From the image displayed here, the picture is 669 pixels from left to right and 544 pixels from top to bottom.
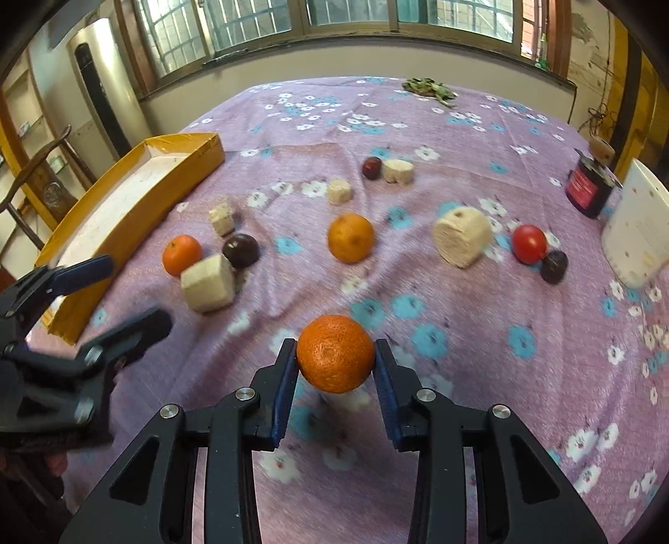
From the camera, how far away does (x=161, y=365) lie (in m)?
0.143

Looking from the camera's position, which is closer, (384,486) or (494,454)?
(494,454)

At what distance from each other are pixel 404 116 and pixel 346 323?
1.129 ft

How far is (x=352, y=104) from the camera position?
0.360 metres

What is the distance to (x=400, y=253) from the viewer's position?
168mm

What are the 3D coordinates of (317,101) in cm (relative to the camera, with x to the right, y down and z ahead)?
(-2.8, -32.5, 39.0)

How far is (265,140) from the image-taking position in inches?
12.14

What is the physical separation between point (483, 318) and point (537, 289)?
0.184ft

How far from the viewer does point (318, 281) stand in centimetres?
16.4

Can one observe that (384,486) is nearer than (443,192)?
Yes

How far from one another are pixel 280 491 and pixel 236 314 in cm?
11.2

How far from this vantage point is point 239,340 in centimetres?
14.7

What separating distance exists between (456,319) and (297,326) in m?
0.095

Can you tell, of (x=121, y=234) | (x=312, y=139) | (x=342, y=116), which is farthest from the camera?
(x=342, y=116)

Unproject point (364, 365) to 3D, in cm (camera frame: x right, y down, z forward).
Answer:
(1.3, 3.6, 10.1)

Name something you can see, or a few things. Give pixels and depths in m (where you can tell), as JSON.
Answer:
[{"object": "red tomato", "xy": [529, 243], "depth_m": 0.141}, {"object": "wooden chair", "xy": [38, 175]}]

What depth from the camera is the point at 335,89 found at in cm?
43.0

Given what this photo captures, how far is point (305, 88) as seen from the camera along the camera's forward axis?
44.9 cm
